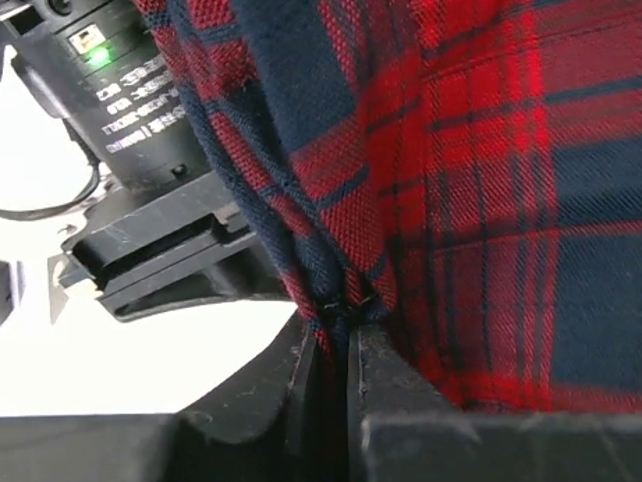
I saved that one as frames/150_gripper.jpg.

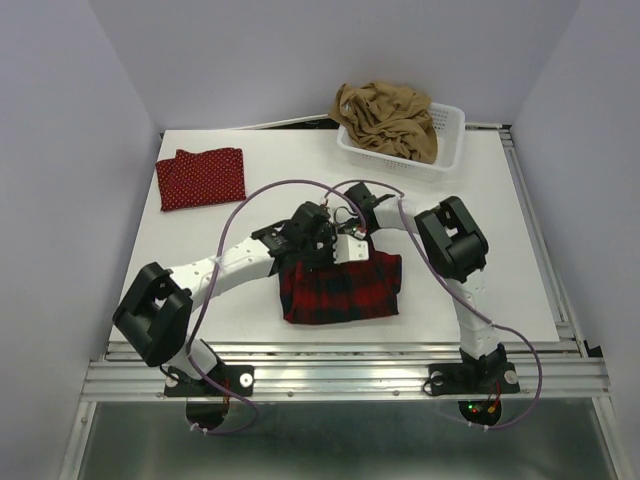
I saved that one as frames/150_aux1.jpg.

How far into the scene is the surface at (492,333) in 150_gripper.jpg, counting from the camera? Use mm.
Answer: 153 mm
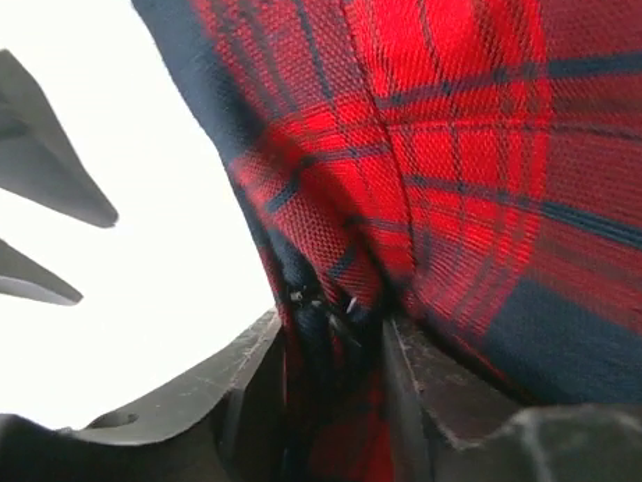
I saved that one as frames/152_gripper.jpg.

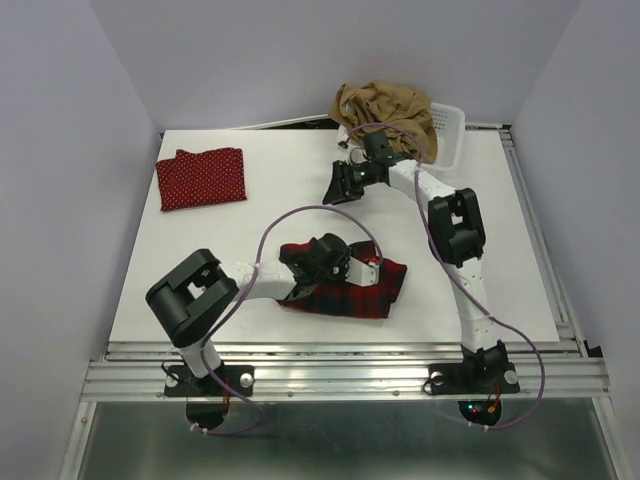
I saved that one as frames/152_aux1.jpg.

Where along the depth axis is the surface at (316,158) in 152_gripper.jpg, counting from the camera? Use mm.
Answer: 119 mm
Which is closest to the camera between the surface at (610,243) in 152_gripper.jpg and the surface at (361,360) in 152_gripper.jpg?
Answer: the surface at (610,243) in 152_gripper.jpg
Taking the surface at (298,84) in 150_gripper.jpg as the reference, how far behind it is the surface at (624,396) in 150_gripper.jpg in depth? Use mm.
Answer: 33 mm
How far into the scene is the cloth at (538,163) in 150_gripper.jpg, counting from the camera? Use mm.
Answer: 138 mm
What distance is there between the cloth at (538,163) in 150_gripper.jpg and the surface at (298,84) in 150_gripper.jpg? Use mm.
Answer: 69 mm
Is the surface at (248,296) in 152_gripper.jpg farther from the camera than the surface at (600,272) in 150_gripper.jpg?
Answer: yes
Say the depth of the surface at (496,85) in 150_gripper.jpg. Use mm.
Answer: 139 mm
